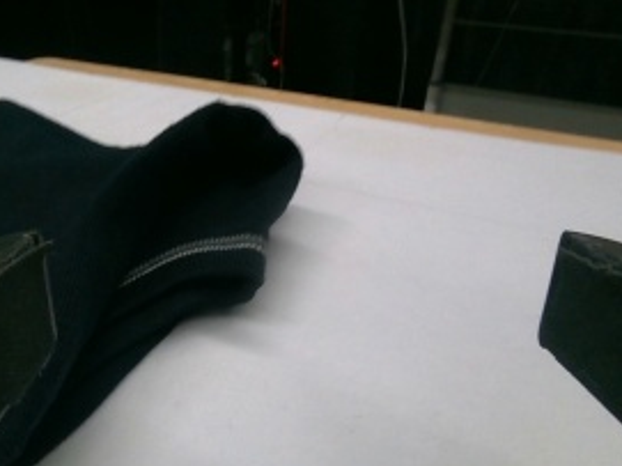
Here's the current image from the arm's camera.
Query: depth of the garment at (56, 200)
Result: 0.268 m
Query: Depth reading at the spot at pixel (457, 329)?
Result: 0.232 m
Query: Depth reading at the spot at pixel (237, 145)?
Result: 0.258 m
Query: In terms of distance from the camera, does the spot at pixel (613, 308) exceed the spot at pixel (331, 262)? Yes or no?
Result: no
